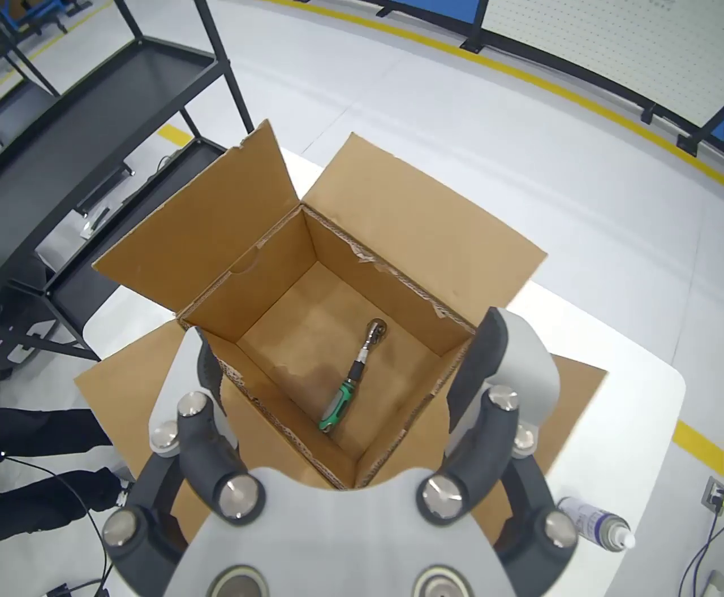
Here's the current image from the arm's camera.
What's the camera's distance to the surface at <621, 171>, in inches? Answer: 52.7
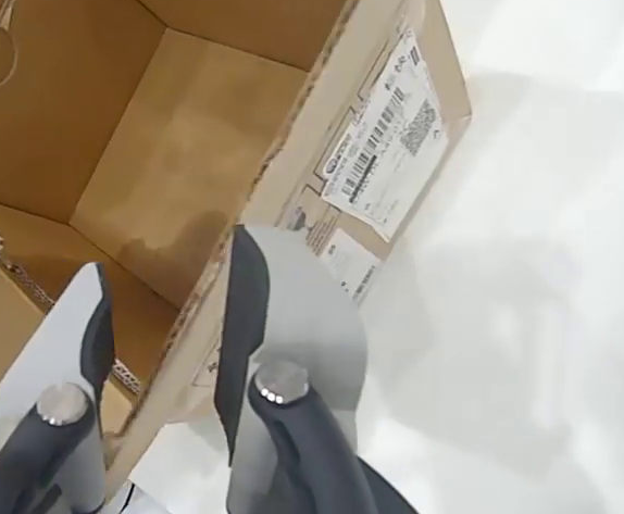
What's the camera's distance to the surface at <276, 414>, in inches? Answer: 3.0
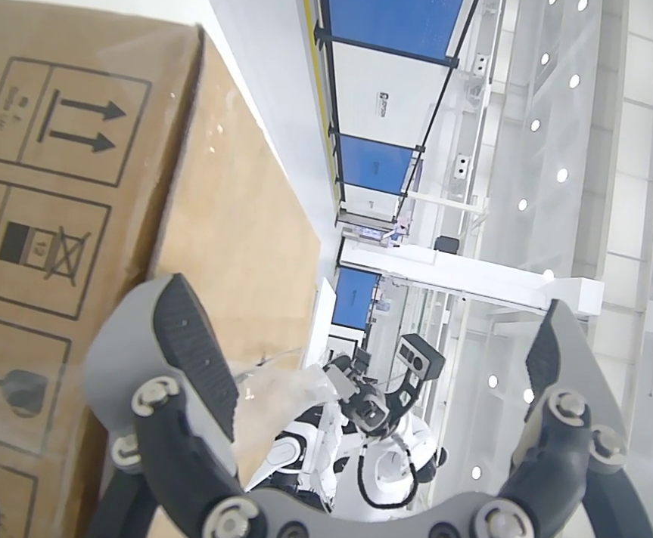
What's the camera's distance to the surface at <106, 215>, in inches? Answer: 4.1
